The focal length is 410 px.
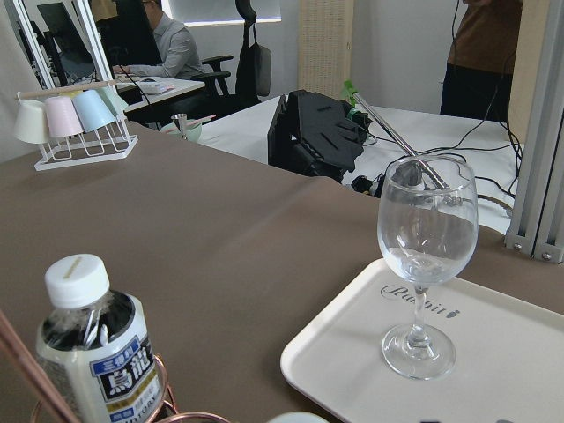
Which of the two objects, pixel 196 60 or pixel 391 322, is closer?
pixel 391 322

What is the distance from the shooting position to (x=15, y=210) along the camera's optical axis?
32.36 inches

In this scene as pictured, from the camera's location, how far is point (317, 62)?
8.824ft

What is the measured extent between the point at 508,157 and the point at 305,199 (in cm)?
57.7

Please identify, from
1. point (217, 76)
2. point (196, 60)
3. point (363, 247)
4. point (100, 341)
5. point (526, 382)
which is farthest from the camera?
point (196, 60)

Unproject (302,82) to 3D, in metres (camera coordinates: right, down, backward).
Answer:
(0.135, -0.879, -2.802)

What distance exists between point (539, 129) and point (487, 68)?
3.240ft

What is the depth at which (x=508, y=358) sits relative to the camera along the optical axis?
38.5 centimetres

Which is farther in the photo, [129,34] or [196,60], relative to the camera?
[196,60]

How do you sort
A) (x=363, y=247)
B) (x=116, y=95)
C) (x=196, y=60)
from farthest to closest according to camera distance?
(x=196, y=60)
(x=116, y=95)
(x=363, y=247)

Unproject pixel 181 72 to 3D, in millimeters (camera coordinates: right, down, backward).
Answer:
(-650, -885, -2622)

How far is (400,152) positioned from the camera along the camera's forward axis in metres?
1.067

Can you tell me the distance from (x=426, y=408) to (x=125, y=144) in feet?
3.165

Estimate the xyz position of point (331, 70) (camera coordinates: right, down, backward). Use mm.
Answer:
(318, -910, -2660)

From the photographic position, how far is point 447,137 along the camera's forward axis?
1.116 meters

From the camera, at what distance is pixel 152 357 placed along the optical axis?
0.903 ft

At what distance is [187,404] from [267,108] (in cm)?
132.6

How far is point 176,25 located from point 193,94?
542 millimetres

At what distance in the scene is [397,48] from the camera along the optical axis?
2.530 m

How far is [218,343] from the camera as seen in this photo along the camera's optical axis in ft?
1.476

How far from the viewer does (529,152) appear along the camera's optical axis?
45.0cm

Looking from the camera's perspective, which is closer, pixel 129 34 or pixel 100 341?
pixel 100 341

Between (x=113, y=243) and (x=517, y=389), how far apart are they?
57.8 cm
